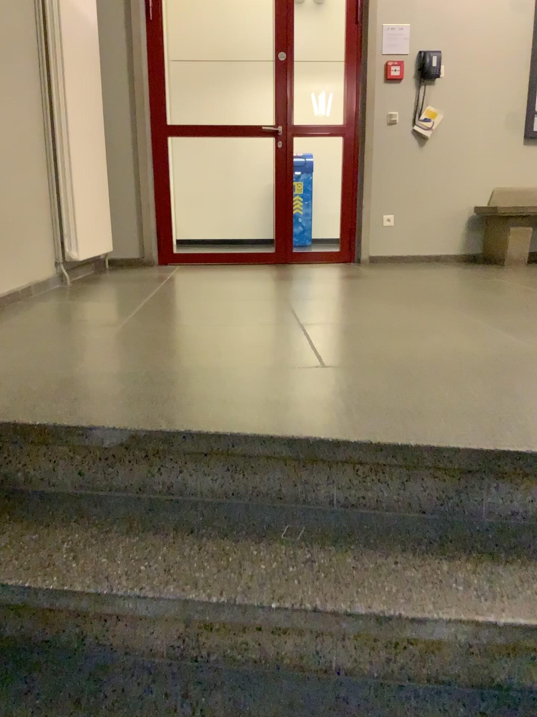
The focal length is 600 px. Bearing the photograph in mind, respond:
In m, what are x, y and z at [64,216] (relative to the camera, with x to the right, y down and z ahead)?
(-1.25, -0.83, 3.67)

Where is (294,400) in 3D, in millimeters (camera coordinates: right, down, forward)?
(64, 122, 1455)

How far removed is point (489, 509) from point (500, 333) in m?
1.12

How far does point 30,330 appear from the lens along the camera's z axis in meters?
2.33

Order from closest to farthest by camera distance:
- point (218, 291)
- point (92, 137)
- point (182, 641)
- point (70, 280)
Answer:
point (182, 641) < point (218, 291) < point (70, 280) < point (92, 137)

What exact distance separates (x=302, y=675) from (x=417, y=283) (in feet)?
9.71

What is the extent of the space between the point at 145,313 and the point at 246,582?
176cm

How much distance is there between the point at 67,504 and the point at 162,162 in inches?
158

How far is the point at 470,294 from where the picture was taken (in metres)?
3.23

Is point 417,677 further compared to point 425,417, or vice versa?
point 425,417

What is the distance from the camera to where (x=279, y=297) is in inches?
122

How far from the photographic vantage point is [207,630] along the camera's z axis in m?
1.07

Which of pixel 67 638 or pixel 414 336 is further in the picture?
pixel 414 336

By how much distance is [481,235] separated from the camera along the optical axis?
15.6ft

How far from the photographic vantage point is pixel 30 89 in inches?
125

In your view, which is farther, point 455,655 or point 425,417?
point 425,417

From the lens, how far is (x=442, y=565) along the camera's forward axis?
1085 millimetres

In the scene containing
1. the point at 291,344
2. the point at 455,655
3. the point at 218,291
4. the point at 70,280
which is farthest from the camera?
the point at 70,280

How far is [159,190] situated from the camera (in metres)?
4.88

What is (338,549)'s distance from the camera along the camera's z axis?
1.14 metres

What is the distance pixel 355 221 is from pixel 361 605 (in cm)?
423

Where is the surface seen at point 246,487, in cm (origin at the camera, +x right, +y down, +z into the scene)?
(-5, 30, 131)

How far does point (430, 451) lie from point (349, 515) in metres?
0.22
